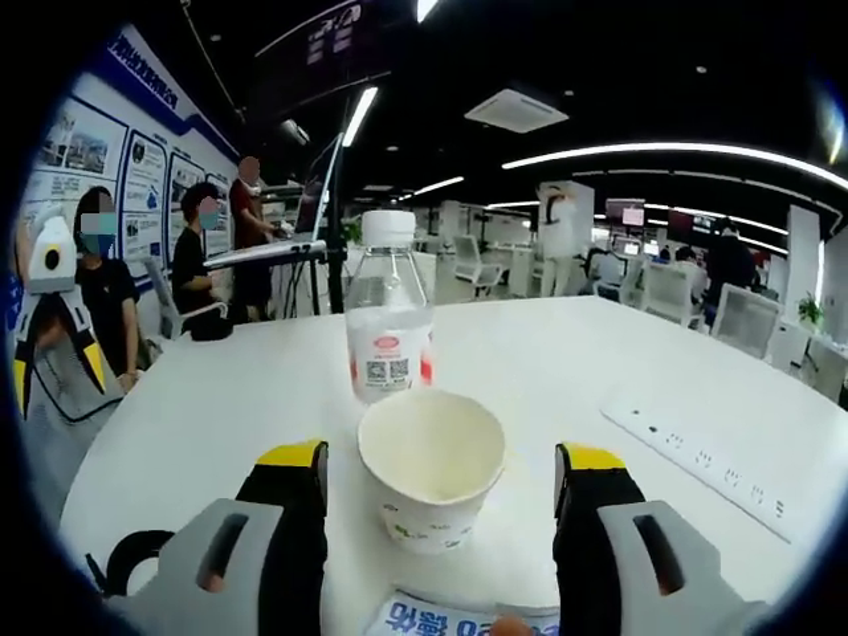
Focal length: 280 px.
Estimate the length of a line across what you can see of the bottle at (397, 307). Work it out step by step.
Physical size ~ 5.2 cm
Opposite edges: (346, 307), (431, 307)
Size in the image = 431 - 346 = 85 px
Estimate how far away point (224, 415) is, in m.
0.214
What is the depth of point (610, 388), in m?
0.298
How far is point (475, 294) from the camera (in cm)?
334.5
